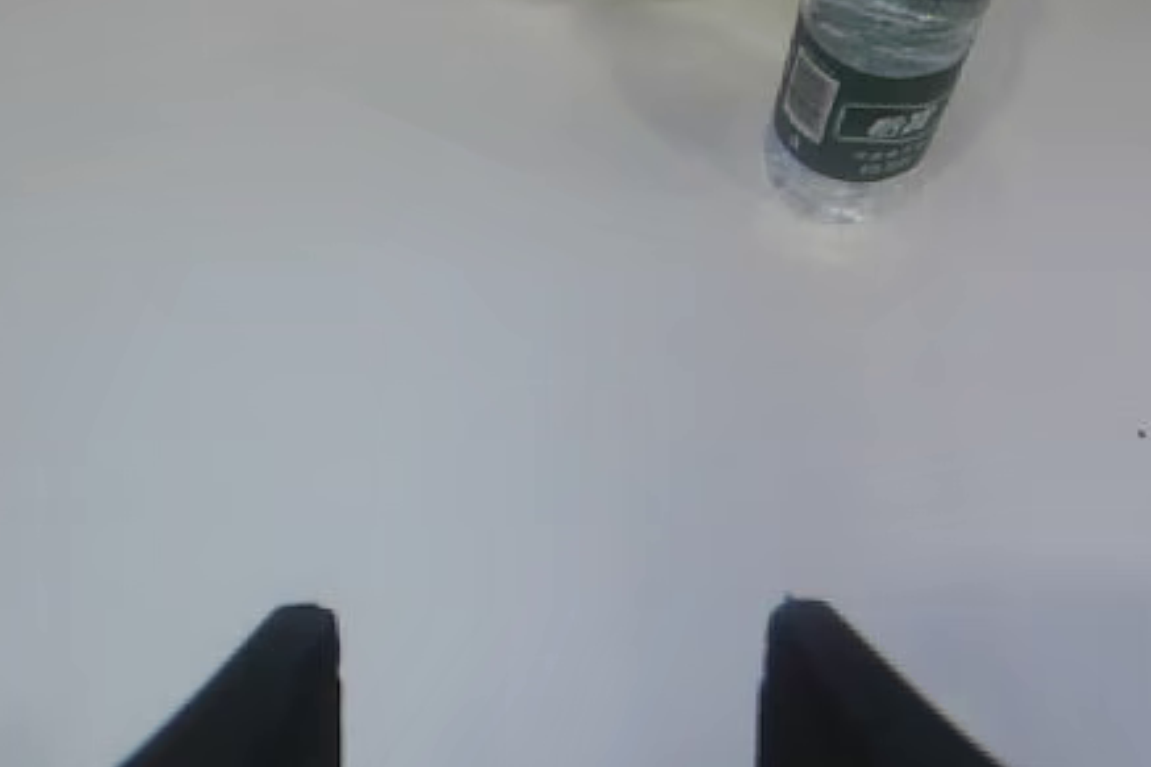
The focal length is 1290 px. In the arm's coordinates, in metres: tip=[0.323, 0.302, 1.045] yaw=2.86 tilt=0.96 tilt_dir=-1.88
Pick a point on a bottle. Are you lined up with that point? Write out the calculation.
Bottle: at (894, 14)
Where the gripper would land if lowered vertically: below the image
Offset right in the image ≈ 0.118 m
Offset up in the image ≈ 0.279 m
Image right, in the arm's axes = (cos(yaw), sin(yaw)) = (cos(2.86), sin(2.86)) = (-0.961, 0.278)
Image up, in the arm's axes = (-sin(yaw), cos(yaw)) = (-0.278, -0.961)
Move = offset right · image right + offset up · image up = 0.118 · (-0.961, 0.278) + 0.279 · (-0.278, -0.961) = (-0.191, -0.235) m
Target = tip + move = (0.323, 0.302) + (-0.191, -0.235) = (0.132, 0.067) m
Length of the move = √((-0.191)² + (-0.235)²) = 0.303 m
Lined up (within 0.02 m)? 0.303 ≥ 0.02, so no
